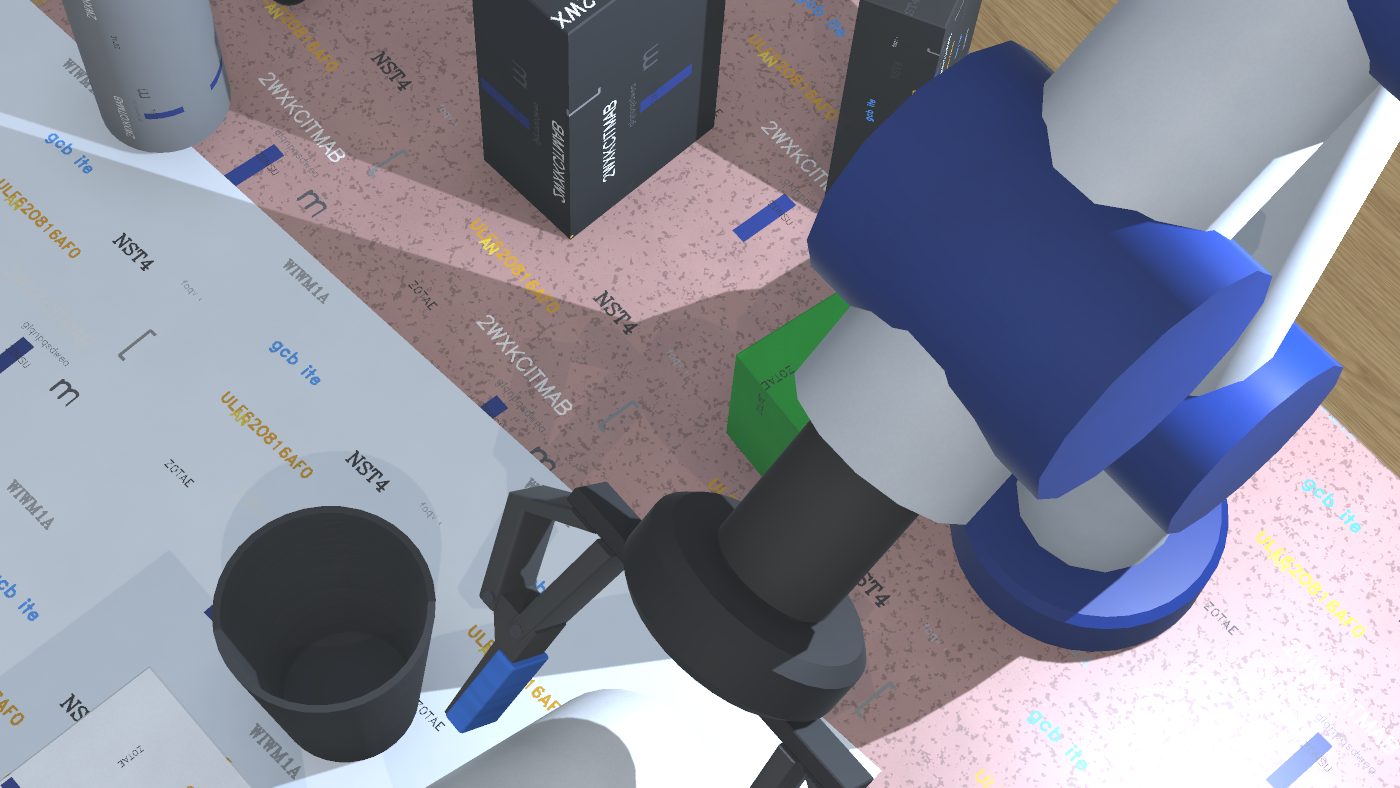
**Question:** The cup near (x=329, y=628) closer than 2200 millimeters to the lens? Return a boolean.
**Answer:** True

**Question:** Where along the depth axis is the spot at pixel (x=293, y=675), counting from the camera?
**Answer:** 932 millimeters.

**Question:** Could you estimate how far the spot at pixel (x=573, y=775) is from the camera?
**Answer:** 715 millimeters.

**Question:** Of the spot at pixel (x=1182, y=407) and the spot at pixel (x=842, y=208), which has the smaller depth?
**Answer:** The spot at pixel (x=842, y=208).

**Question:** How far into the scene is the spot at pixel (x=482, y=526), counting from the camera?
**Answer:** 972 millimeters.

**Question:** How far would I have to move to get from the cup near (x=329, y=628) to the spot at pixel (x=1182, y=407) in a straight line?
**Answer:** 374 millimeters.

